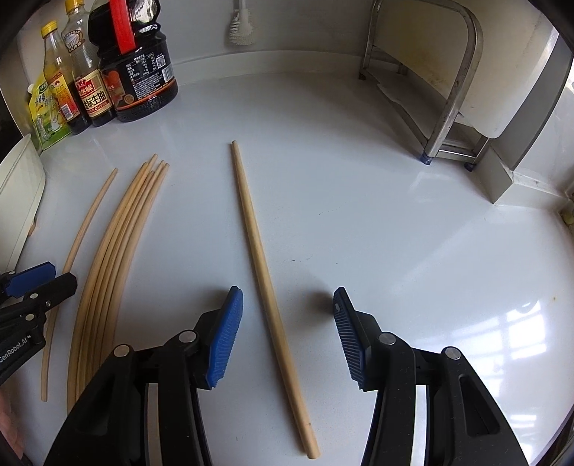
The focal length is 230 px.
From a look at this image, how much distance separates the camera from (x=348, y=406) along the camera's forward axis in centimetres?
9.3

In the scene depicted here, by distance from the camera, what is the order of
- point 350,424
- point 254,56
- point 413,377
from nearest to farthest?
point 413,377
point 350,424
point 254,56

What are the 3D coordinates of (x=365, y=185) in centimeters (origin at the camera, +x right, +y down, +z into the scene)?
(6.2, -3.8, 17.0)

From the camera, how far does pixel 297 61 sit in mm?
279

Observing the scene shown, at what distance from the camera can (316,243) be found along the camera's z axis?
14.3 centimetres

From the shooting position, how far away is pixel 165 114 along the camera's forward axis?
236mm

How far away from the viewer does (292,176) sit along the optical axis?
0.17m

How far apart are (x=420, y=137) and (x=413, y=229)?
0.11m

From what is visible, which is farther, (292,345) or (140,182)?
(140,182)

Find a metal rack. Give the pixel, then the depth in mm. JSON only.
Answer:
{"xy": [452, 107], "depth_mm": 131}

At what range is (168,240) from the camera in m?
0.14

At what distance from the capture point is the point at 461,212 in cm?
16.1

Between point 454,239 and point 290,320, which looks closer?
point 290,320

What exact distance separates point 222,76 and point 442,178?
13.21 inches

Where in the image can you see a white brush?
(242, 26)

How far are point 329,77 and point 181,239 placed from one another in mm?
315

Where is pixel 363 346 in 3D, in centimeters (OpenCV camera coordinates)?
(2.7, 4.0, 7.1)

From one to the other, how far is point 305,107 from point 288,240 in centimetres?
17.1

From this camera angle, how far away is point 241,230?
0.15 metres
